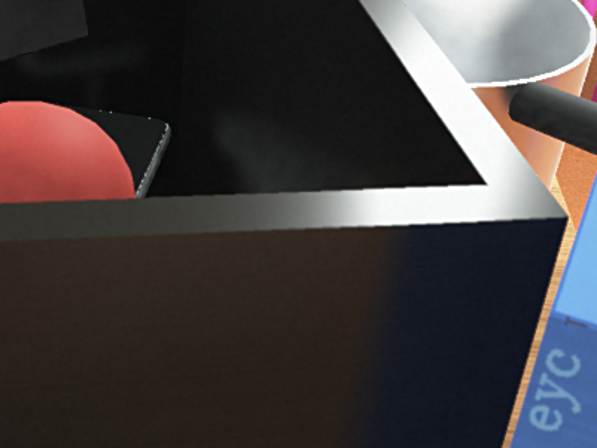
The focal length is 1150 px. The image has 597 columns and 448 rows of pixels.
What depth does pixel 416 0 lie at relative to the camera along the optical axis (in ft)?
2.319

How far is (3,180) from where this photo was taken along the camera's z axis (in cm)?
29.6

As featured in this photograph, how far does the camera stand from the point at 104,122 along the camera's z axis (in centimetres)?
56.4

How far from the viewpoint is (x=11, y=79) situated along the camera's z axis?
1.929ft

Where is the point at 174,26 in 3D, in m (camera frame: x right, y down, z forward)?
(-0.064, -0.102, 0.593)

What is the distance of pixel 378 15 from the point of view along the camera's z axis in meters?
0.315

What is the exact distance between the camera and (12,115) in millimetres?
310

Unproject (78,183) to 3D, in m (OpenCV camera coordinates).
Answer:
(-0.058, -0.011, 0.302)

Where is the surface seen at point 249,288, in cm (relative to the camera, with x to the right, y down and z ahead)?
(-1.0, 1.3, 22.8)

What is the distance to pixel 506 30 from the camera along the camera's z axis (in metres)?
0.686

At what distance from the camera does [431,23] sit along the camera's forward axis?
71.2 cm

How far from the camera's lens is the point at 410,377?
0.831ft

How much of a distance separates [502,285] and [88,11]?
384 mm
